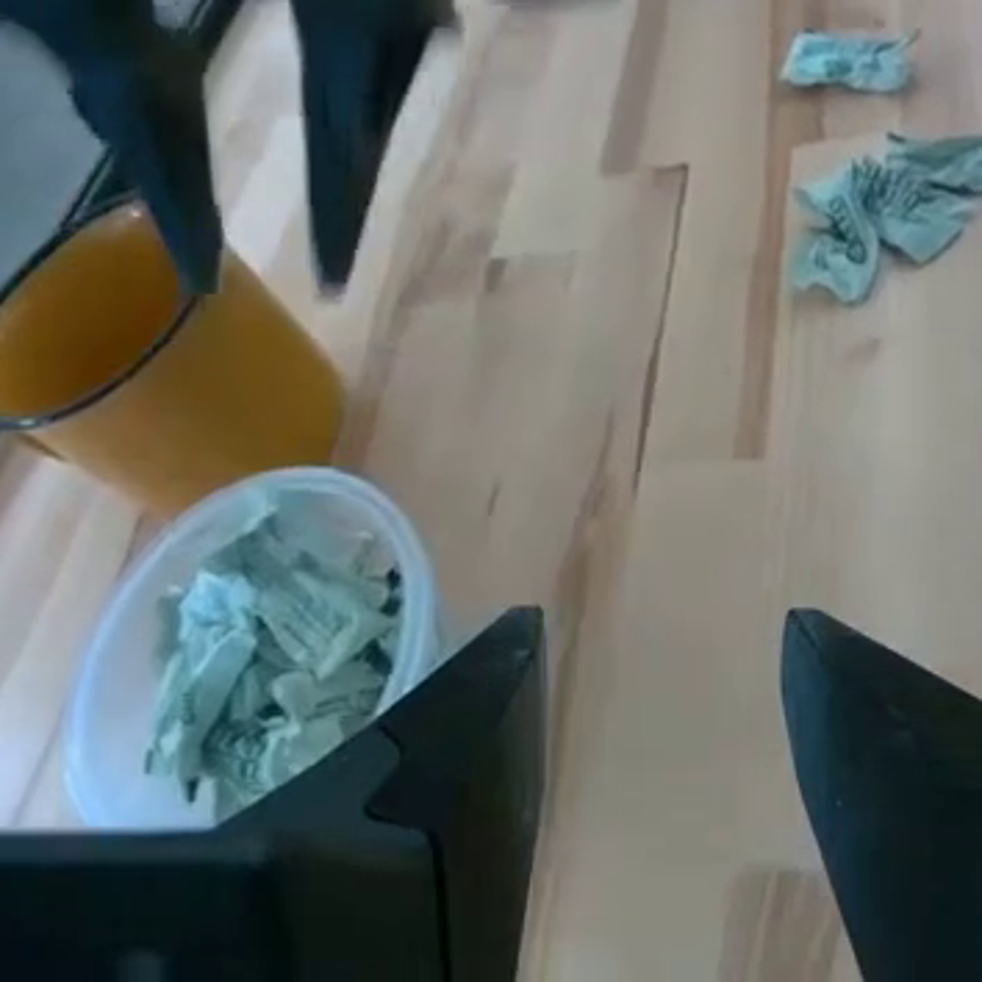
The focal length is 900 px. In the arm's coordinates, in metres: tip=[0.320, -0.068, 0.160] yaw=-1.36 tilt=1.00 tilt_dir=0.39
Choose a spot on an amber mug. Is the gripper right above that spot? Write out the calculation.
Amber mug: pixel (167, 386)
Where the gripper would land: (784, 909)
Error right in the image ≈ -0.178 m
Error up in the image ≈ 0.157 m
Image right, in the arm's axes = (cos(yaw), sin(yaw)) = (cos(-1.36), sin(-1.36)) = (0.209, -0.978)
Image up, in the arm's axes = (-sin(yaw), cos(yaw)) = (0.978, 0.209)
Move = error right · image right + error up · image up = -0.178 · (0.209, -0.978) + 0.157 · (0.978, 0.209) = (0.116, 0.207) m
New position = tip + move = (0.320, -0.068) + (0.116, 0.207) = (0.436, 0.139) m
Length of the move = √(0.116² + 0.207²) = 0.237 m
Lined up (within 0.02 m)? 0.237 ≥ 0.02, so no
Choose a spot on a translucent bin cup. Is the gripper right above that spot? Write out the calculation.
Translucent bin cup: pixel (328, 500)
Where the gripper would land: (784, 909)
Error right in the image ≈ -0.103 m
Error up in the image ≈ 0.093 m
Image right, in the arm's axes = (cos(yaw), sin(yaw)) = (cos(-1.36), sin(-1.36)) = (0.209, -0.978)
Image up, in the arm's axes = (-sin(yaw), cos(yaw)) = (0.978, 0.209)
Move = error right · image right + error up · image up = -0.103 · (0.209, -0.978) + 0.093 · (0.978, 0.209) = (0.069, 0.120) m
New position = tip + move = (0.320, -0.068) + (0.069, 0.120) = (0.389, 0.052) m
Length of the move = √(0.069² + 0.120²) = 0.138 m
Lined up (within 0.02 m)? 0.138 ≥ 0.02, so no
